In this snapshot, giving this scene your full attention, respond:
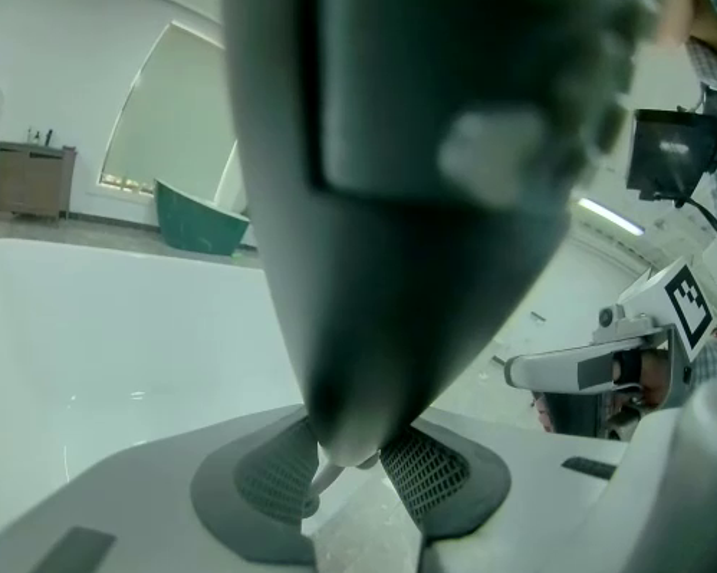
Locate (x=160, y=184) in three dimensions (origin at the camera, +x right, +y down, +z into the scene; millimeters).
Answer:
(-1954, -1055, 1557)

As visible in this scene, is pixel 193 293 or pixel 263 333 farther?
pixel 263 333

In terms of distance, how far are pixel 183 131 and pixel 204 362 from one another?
114.77 inches

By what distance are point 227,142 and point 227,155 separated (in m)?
0.18

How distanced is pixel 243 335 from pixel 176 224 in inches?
78.65

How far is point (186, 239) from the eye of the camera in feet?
6.35

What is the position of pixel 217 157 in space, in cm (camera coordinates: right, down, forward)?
(-183.8, -175.8, 231.2)

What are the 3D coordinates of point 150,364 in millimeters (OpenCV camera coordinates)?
(-639, 239, 475)

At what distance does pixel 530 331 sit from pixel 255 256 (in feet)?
15.69

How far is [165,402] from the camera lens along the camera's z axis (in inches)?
20.13

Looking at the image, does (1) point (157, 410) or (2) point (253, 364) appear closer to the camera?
(1) point (157, 410)

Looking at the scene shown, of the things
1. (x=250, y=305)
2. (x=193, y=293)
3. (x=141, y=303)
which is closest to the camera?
(x=141, y=303)

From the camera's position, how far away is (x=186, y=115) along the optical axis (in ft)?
5.71

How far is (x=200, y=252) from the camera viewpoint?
2124mm

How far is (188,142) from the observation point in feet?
6.38

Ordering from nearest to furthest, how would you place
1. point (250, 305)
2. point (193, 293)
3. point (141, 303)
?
point (141, 303) → point (193, 293) → point (250, 305)

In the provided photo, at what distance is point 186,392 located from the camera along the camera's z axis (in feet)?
1.93

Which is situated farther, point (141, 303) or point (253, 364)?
point (253, 364)

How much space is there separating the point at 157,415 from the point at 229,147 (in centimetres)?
319.2

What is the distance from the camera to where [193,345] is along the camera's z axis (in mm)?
601

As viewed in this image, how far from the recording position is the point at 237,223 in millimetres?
2323

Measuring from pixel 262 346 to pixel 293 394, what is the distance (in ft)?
0.87

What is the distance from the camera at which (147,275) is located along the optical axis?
43.8cm
